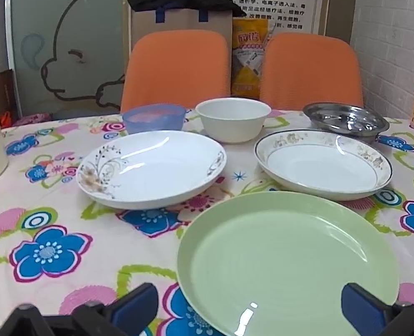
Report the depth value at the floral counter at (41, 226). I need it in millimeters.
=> 313mm.
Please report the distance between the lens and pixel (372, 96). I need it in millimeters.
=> 1181mm.
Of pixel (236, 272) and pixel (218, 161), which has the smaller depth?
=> Pixel (236, 272).
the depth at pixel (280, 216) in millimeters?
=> 308mm.
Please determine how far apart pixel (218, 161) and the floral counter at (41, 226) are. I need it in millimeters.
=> 225mm.
